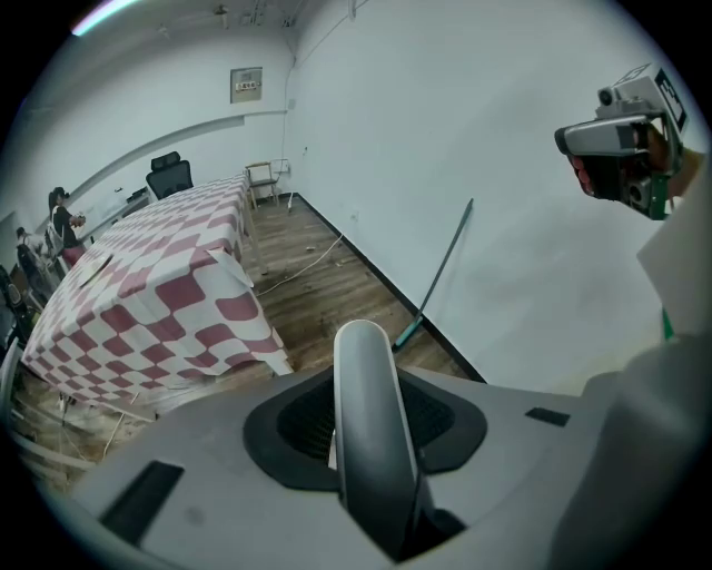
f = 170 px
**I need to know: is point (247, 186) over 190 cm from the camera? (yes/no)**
No.

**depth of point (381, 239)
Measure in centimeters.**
Approx. 114.5 cm.

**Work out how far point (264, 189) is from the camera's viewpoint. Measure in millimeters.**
Approx. 2353 mm.

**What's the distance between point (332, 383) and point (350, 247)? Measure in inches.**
Approx. 60.1 in.

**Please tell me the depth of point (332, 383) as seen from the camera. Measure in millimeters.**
Approx. 85 mm.

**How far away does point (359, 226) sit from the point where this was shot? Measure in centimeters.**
Approx. 131.6 cm.

